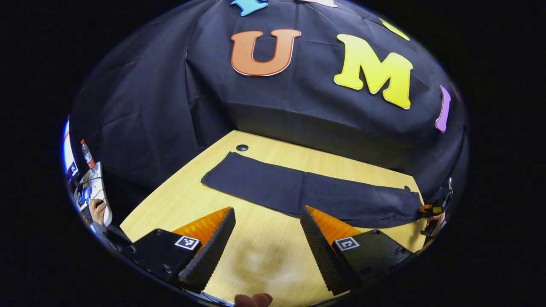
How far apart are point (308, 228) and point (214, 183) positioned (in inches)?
13.41

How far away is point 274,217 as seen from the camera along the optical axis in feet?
1.04

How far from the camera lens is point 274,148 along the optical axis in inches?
23.97

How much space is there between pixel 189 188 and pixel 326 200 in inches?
16.73

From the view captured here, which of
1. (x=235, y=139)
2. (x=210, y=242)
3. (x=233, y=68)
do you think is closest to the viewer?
(x=210, y=242)

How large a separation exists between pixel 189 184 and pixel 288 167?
349mm

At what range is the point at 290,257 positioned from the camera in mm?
220

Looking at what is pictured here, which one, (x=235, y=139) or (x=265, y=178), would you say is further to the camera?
(x=235, y=139)

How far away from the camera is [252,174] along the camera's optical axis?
445 millimetres

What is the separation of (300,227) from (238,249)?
6.36 inches

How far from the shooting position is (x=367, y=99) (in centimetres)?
36.5

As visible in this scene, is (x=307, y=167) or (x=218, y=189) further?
(x=307, y=167)

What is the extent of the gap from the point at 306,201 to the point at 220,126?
0.63m

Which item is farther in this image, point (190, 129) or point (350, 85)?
point (190, 129)

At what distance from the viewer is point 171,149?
63.0cm

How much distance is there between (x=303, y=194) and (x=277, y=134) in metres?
0.35

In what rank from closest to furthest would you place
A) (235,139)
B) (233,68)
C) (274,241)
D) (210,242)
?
1. (210,242)
2. (274,241)
3. (233,68)
4. (235,139)

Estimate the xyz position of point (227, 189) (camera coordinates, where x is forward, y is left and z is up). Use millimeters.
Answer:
(373, 132, -111)

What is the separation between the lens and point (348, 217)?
0.31m

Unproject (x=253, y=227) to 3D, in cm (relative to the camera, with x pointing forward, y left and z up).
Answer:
(28.5, 4.5, -19.4)

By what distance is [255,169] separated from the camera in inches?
18.36

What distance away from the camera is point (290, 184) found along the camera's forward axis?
423 millimetres

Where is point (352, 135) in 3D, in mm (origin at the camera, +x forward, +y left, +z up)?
(479, -327, 93)
